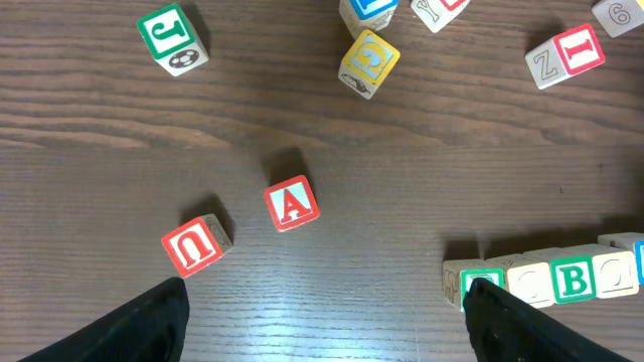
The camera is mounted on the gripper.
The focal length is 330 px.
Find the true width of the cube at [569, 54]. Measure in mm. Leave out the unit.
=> 29
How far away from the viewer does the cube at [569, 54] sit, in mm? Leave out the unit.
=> 224
